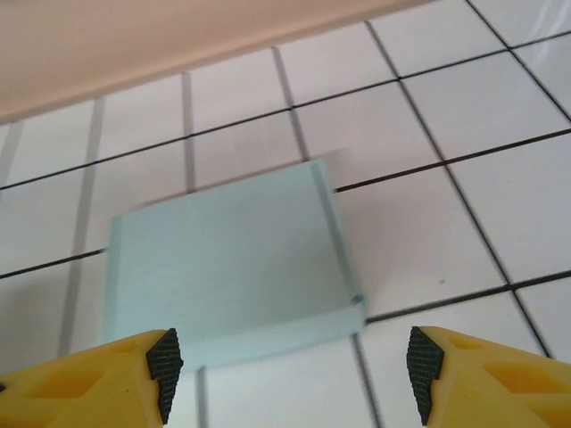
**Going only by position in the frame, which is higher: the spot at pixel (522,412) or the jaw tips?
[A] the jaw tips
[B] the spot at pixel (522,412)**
A

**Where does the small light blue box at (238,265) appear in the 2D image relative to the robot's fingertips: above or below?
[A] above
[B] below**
A

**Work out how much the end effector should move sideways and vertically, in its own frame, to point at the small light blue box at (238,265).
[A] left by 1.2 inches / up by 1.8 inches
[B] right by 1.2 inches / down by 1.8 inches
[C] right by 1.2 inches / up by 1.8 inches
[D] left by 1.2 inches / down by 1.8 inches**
D

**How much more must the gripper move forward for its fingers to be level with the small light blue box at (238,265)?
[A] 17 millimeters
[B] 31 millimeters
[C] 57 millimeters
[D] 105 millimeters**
D

